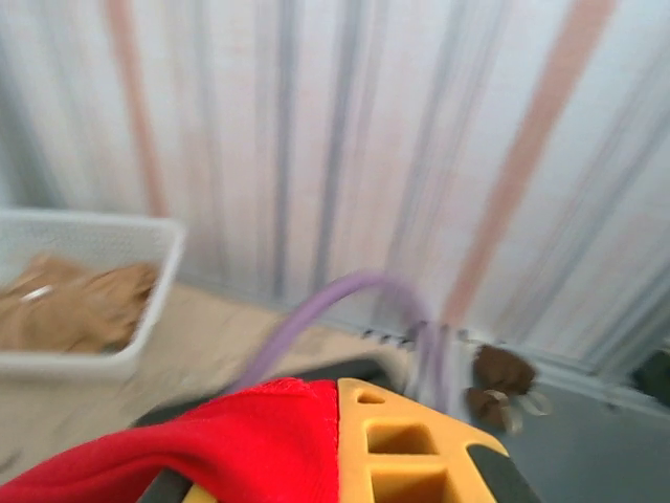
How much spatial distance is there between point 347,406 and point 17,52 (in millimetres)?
744

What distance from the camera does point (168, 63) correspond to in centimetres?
52.9

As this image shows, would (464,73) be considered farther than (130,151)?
No

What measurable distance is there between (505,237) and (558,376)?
25.4 cm

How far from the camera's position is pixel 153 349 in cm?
59.3

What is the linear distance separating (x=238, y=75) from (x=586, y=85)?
15.63 inches

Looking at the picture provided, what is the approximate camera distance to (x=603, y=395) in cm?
61.2

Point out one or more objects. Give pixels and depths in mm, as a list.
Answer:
- t-shirt [230, 440]: 66 mm

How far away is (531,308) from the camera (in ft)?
2.008

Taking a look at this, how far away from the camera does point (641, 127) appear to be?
1.397 ft

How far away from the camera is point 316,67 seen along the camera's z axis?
1.578 ft

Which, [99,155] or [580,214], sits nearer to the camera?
[580,214]

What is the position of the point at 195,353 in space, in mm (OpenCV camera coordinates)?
(-199, 153, 596)

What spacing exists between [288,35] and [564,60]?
0.297 m

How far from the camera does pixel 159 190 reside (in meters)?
0.670

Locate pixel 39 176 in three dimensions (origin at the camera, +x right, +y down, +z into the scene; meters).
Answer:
(-0.525, -0.130, 0.726)

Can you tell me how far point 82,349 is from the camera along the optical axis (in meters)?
0.547

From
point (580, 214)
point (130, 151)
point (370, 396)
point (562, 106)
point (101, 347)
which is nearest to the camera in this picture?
point (370, 396)
